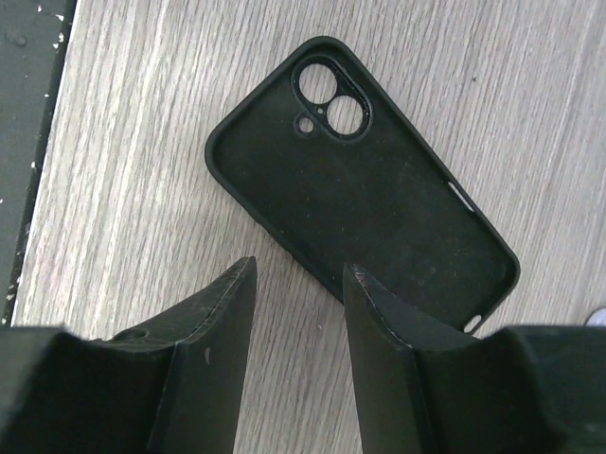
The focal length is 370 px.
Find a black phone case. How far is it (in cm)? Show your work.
Pixel: (366, 198)
Edge pixels: (257, 88), (477, 315)
Size in the image = √((477 − 257)² + (315 − 88)²) = 316 px
Actual size ≈ 15.1 cm
Depth = focal length × actual size / size in the image = 370 × 15.1 / 316 = 17.7 cm
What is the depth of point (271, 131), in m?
0.154
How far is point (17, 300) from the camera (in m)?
0.143
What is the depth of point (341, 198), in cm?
16.4
